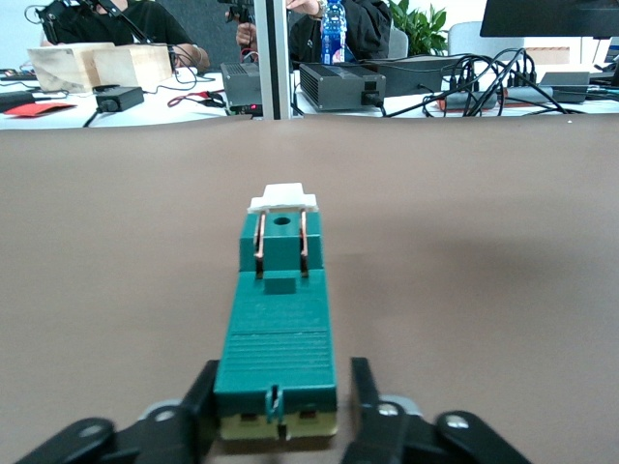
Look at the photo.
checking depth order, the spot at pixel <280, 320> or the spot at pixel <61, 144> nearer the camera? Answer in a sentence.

Looking at the spot at pixel <280, 320> and the spot at pixel <61, 144>, the camera sits closer to the spot at pixel <280, 320>.

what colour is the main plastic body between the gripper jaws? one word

Teal

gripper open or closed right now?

It's partly open, with the jaws on either side of a plastic part.

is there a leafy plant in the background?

Yes, there is

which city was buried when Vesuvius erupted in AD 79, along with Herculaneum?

Pompeii

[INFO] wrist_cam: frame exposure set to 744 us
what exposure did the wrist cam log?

The wrist cam logged an exposure of 744 us.

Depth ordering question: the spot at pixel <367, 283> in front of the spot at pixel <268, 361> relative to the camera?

No

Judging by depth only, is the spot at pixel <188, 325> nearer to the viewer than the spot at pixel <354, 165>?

Yes

